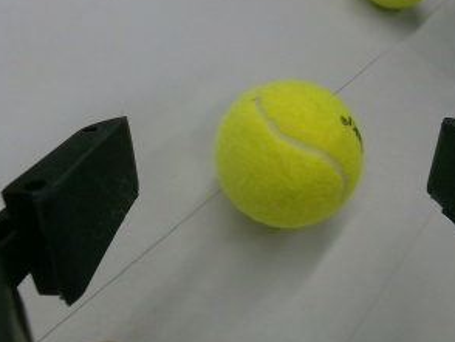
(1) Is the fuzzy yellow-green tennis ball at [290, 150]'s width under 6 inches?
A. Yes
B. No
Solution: A
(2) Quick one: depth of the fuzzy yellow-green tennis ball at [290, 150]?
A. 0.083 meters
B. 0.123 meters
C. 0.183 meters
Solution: B
